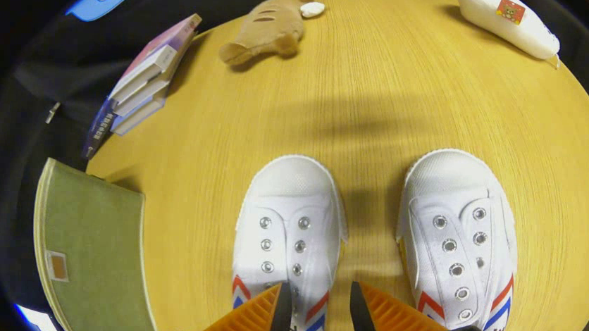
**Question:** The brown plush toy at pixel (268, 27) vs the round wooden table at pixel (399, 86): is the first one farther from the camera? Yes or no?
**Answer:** Yes.

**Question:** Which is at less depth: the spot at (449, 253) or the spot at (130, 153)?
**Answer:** The spot at (449, 253).

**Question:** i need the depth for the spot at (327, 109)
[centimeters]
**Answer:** 23.9 cm.

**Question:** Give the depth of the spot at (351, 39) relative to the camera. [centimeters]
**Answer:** 27.6 cm.

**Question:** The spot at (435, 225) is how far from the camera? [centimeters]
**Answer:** 12.5 cm.

